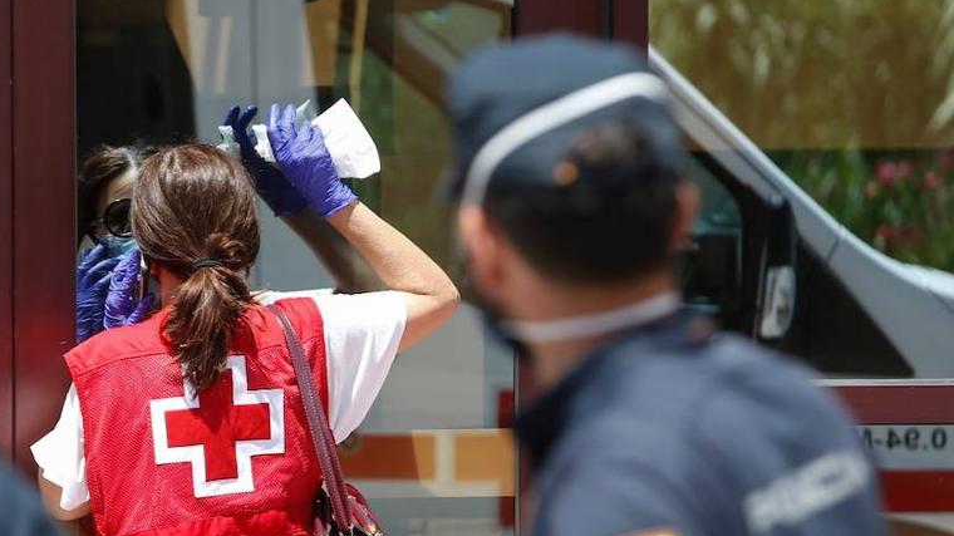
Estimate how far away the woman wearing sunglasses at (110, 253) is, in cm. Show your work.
Edges: (114, 146), (107, 328)
True span ~ 28.9 cm
Span in the image = sqrt((114 - 107)**2 + (328 - 146)**2) = 182 px
Focal length ~ 6470 px
Depth = focal length * true span / span in the image = 6470 * 28.9 / 182 = 1027.4 cm
